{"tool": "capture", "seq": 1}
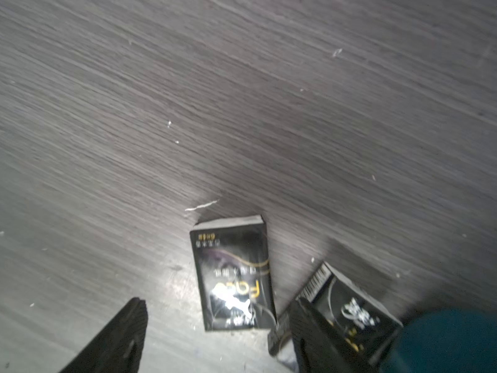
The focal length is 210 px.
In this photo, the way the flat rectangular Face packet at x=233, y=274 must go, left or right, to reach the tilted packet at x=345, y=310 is right.
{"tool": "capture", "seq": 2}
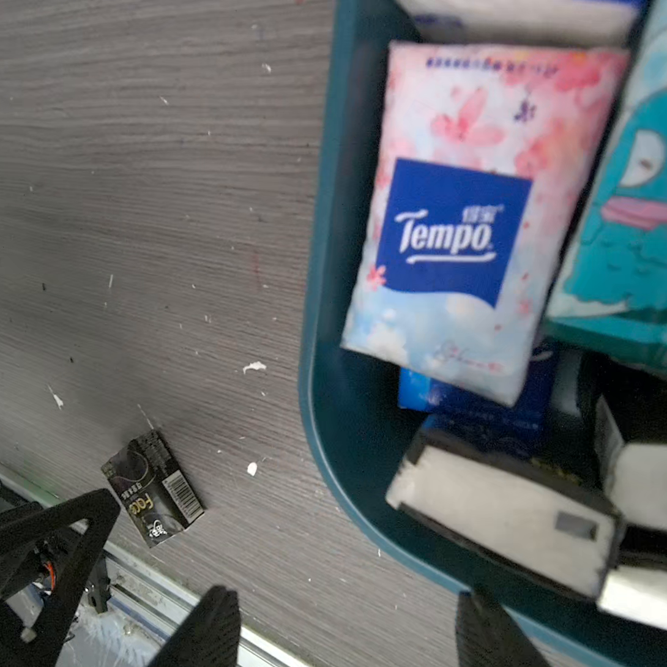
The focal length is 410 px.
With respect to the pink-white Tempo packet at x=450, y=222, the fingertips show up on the left side of the frame.
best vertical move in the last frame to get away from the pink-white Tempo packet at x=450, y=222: down
